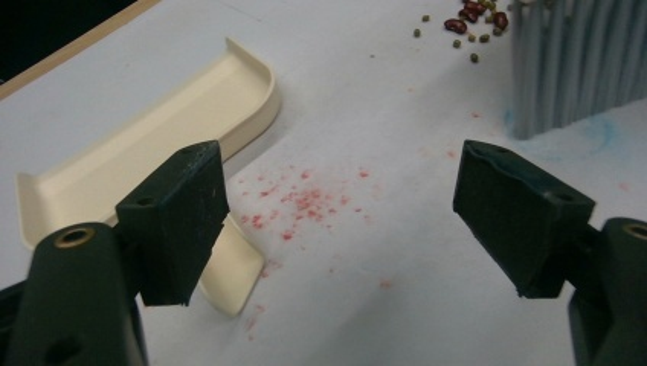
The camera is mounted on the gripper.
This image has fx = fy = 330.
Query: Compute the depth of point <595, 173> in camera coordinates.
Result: approx. 14.6 cm
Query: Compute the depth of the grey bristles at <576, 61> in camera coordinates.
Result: approx. 14.2 cm
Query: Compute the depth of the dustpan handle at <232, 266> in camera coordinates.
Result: approx. 15.2 cm
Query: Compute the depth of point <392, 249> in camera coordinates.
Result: approx. 14.9 cm
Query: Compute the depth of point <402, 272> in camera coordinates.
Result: approx. 14.3 cm
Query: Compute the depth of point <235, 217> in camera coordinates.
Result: approx. 17.9 cm
